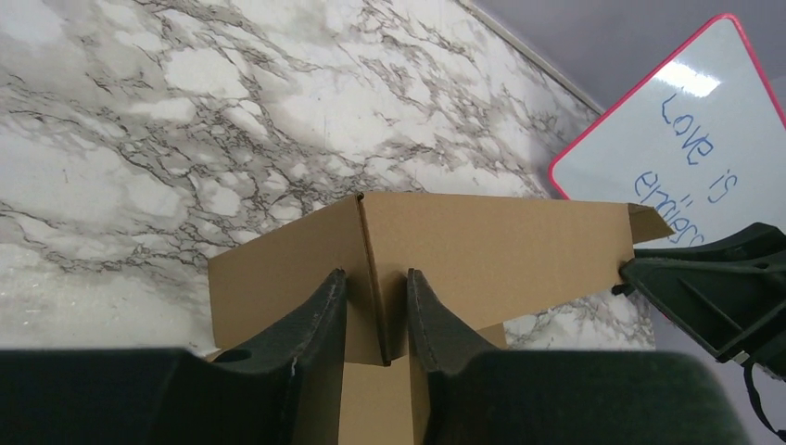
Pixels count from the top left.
[INFO] fingertip plane to the box at (514, 255): 3.4 cm
[INFO] the box at (514, 255) lateral side: Right
